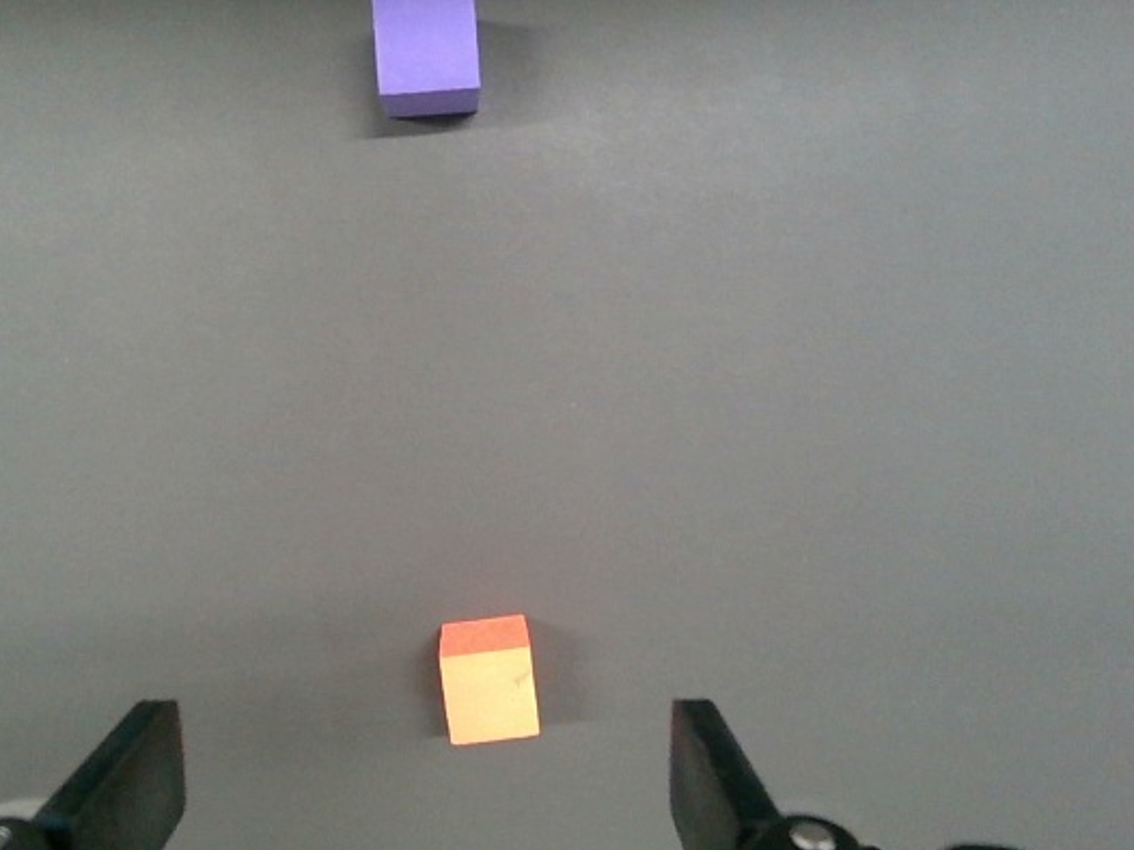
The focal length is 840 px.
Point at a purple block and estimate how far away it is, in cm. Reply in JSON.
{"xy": [423, 26], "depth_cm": 49.8}
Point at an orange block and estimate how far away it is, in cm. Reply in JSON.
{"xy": [486, 652], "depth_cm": 55.8}
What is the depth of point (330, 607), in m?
0.609
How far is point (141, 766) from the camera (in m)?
0.136
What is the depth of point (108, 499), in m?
0.598
